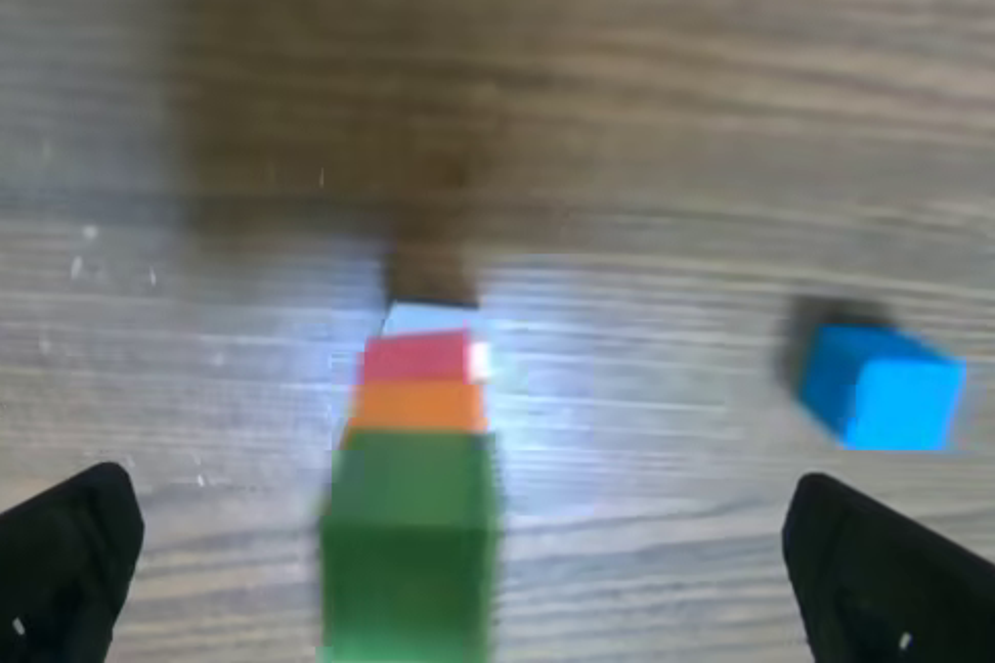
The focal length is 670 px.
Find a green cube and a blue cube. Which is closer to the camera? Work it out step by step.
Green cube: at (410, 520), depth ≈ 8.9 cm
Blue cube: at (883, 383), depth ≈ 17.1 cm
Compare the depths: 8.9 < 17.1
Answer: green cube
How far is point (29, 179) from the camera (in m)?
0.18
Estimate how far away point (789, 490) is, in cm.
21.0
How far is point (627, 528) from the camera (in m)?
0.21
